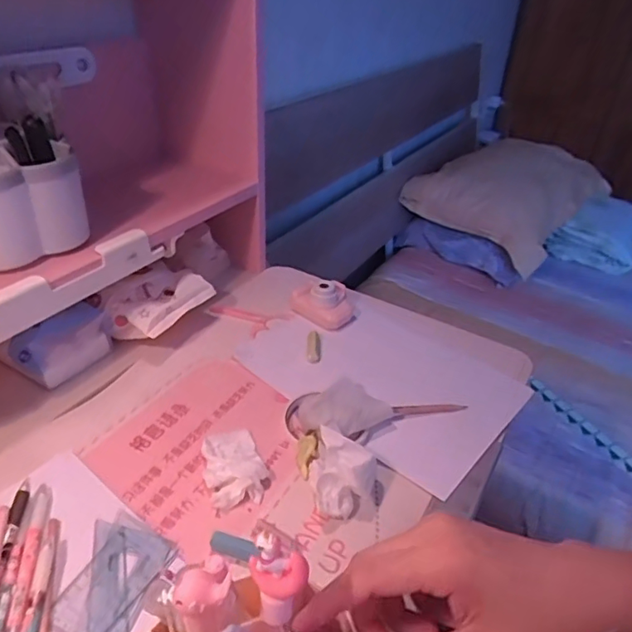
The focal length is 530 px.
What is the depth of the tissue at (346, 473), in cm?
47.4
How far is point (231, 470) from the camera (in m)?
0.48
